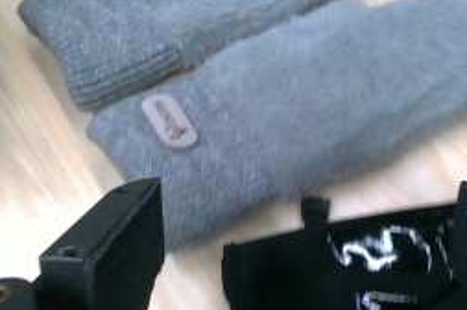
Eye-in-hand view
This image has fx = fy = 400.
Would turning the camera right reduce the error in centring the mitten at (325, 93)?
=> Yes
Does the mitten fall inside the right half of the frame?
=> Yes
